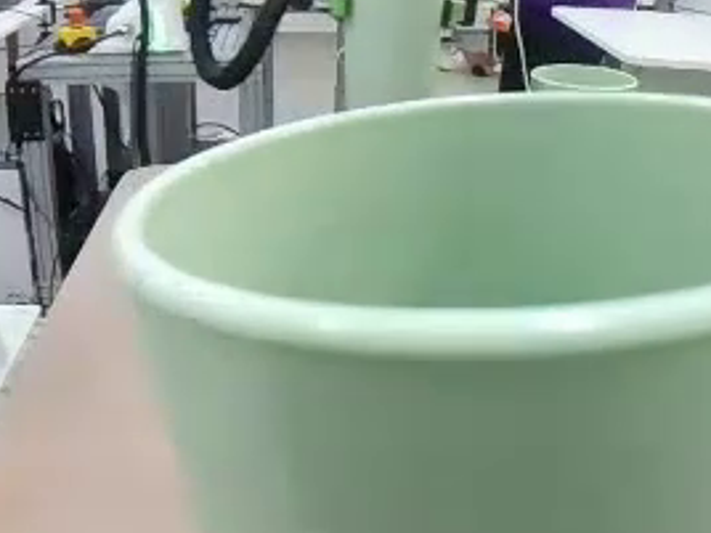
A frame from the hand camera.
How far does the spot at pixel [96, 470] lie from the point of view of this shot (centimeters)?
54.0
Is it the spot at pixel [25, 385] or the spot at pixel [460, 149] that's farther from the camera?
spot at pixel [25, 385]
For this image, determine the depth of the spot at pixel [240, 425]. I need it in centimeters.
6.9
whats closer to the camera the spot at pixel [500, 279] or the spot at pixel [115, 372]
spot at pixel [500, 279]
